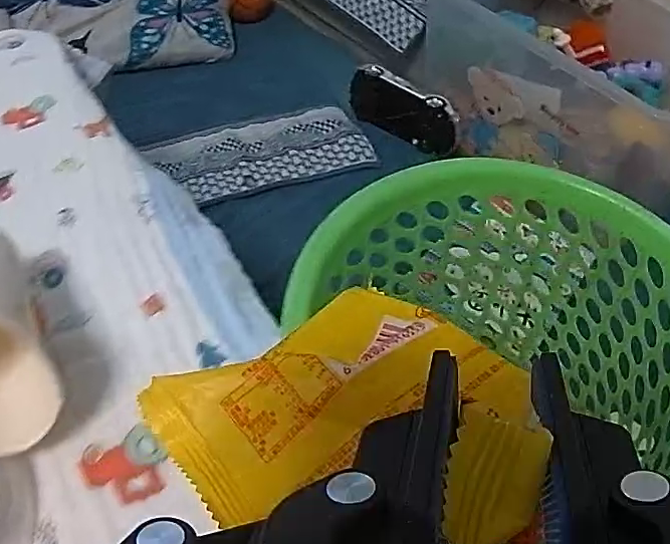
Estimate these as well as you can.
Q1. I want to know how far point (125, 453) is from the camera.
A1. 25.2 centimetres.

Q2. am i right that point (49, 334) is further from camera than point (381, 16)
Yes or no?
A2. No.

Q3. Give the depth of point (497, 489) relative to the camera.
A3. 10.6 centimetres.

Q4. At what distance from the camera does point (6, 419) appear?
A4. 22.8 centimetres.

Q5. Estimate how far from the lens point (263, 156) is.
A5. 86.9 centimetres.

Q6. Range to point (510, 164)?
A6. 38.7 centimetres.

